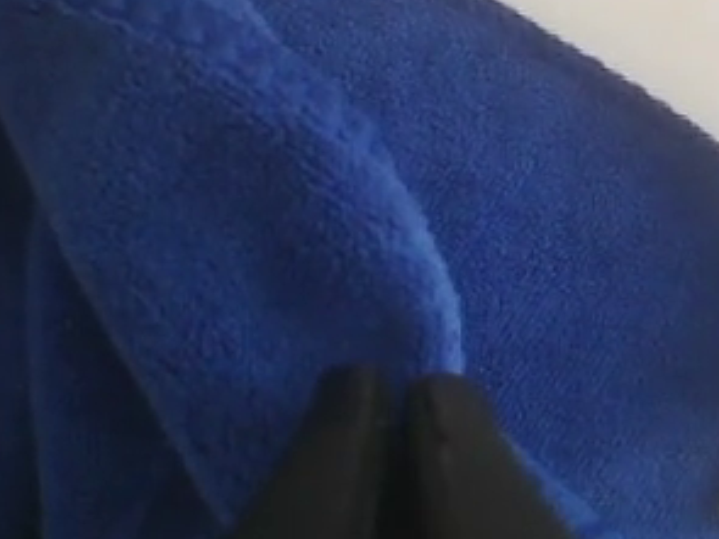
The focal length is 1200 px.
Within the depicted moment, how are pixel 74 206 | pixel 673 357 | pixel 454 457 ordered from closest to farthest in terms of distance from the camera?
pixel 454 457
pixel 74 206
pixel 673 357

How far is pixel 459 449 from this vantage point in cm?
10.0

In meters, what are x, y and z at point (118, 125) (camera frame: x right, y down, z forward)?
(-0.027, -0.016, 0.134)

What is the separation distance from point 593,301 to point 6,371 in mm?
96

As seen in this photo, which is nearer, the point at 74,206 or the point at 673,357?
the point at 74,206

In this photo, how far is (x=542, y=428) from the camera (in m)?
0.197

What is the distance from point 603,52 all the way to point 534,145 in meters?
0.032

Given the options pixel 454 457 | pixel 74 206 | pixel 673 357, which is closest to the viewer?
pixel 454 457

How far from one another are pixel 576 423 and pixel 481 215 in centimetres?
3.7

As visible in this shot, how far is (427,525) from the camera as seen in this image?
3.59 inches

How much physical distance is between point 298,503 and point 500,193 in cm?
12.0

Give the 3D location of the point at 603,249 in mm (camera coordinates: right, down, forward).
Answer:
(42, -3, 205)

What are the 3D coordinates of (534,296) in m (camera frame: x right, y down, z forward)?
(0.029, 0.004, 0.200)

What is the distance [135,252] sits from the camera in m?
0.134

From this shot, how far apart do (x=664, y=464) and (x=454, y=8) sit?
87mm

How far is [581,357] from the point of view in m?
0.200

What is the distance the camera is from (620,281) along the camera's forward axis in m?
0.205

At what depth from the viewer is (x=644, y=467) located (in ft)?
0.649

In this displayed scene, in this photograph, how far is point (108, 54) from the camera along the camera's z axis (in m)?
0.133

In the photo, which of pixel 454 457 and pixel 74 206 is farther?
pixel 74 206

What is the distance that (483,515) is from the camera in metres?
0.091

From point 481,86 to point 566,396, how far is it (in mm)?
55

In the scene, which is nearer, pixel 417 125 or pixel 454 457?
pixel 454 457
